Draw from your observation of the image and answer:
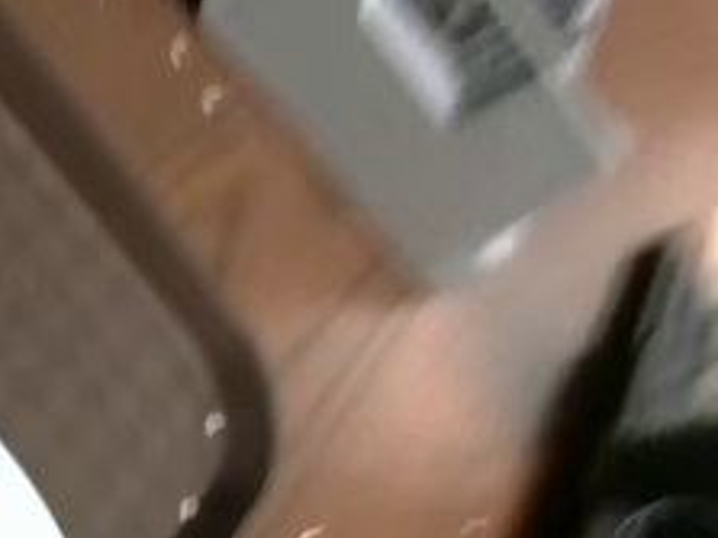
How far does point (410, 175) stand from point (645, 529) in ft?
0.63

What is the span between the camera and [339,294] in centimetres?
43.9

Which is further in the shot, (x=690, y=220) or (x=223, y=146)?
(x=690, y=220)

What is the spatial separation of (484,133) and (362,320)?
8.6 centimetres

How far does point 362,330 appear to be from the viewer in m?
0.44

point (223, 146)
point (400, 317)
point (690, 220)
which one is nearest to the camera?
point (223, 146)

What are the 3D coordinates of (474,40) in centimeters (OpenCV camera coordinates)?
(3.9, -8.4, 41.9)

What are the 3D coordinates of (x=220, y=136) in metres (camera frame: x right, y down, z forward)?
(-0.055, -0.052, 0.416)

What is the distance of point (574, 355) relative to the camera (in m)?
0.57

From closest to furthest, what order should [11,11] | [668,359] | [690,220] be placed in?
[11,11], [668,359], [690,220]

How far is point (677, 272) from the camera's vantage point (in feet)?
2.12

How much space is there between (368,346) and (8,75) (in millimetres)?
184

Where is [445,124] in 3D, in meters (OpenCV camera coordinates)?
(0.030, -0.055, 0.430)

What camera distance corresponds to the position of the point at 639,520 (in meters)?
0.49

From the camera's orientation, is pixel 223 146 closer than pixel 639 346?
Yes

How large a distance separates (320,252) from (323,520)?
11.2 centimetres

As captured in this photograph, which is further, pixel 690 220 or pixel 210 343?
pixel 690 220

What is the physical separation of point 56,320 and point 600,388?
33.8 centimetres

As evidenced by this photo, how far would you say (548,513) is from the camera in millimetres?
498

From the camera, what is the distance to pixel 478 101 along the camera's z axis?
427 millimetres

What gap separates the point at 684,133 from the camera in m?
0.79

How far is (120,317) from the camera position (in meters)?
0.34

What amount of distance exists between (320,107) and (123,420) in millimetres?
170
